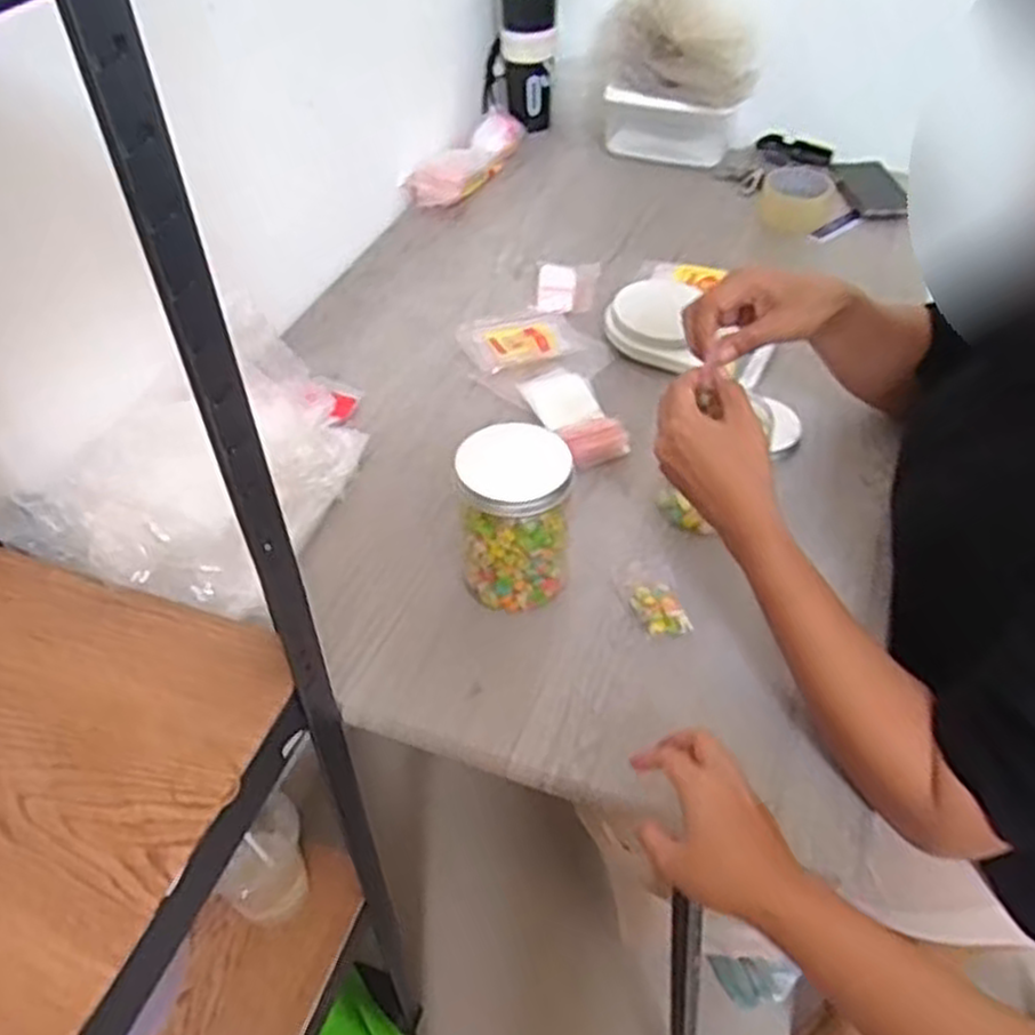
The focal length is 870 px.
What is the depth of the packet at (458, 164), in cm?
127.8
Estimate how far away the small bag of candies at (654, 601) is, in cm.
72.1
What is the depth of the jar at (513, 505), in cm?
69.8
